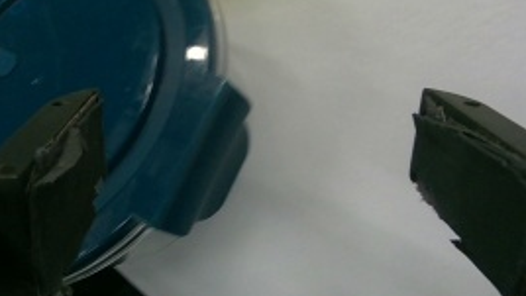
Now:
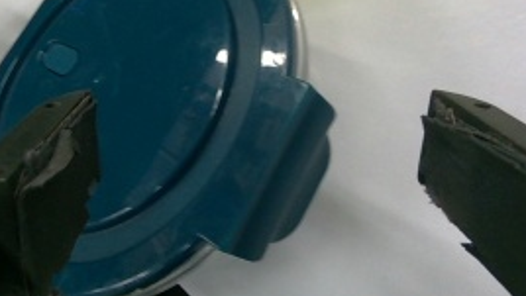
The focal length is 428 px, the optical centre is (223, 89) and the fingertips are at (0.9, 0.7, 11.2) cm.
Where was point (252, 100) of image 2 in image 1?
[177, 95]
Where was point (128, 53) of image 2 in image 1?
[66, 55]
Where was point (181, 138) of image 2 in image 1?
[120, 130]
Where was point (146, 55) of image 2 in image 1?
[83, 57]
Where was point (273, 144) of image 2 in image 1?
[196, 133]
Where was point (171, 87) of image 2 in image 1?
[106, 85]
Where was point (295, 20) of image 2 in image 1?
[217, 24]
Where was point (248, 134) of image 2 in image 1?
[174, 124]
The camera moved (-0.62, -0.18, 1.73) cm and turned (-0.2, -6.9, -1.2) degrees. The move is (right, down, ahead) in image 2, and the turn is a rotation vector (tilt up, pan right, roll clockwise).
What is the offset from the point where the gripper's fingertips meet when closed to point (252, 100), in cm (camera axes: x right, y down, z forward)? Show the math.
Same point in image 1: (177, 95)
Lens distortion: small
With the camera's turn undone = (177, 95) rotated by (0.2, 6.9, 1.2) degrees = (229, 93)
Parallax in x = 229 - 252 = -23 px
Pixels from centre = 229 - 223 = 6 px
Depth = (focal length * move right - pixels from centre * move ahead) / parallax = (428 * (-0.62) - 6 * 1.73) / (-23) = (-265.36 - 10.38) / (-23) = -275.74 / (-23) = 12.0 cm
Right of the camera = (x - centre x) * depth / focal length = (252 - 223) * 12.0 / 428 = 0.8 cm
Down from the camera = (y - centre y) * depth / focal length = (100 - 89) * 12.0 / 428 = 0.3 cm
Offset = (right, down, depth) - fingertips = (0.8, 0.3, 12.0) - (0.9, 0.7, 11.2) = (-0.1, -0.4, 0.8) cm
Between the fingers? maybe
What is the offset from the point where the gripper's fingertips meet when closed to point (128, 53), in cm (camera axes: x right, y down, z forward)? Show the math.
Same point in image 1: (66, 55)
Lens distortion: small
With the camera's turn undone = (66, 55) rotated by (0.2, 6.9, 1.2) degrees = (123, 52)
Parallax in x = 123 - 128 = -5 px, too small to triangulate
Estimated depth ≈ 15.8 cm
Right of the camera = (x - centre x) * depth / focal length = (128 - 223) * 15.8 / 428 = -3.5 cm
Down from the camera = (y - centre y) * depth / focal length = (53 - 89) * 15.8 / 428 = -1.3 cm
Offset = (right, down, depth) - fingertips = (-3.5, -1.3, 15.8) - (0.9, 0.7, 11.2) = (-4.4, -2.0, 4.6) cm
Between the fingers? no
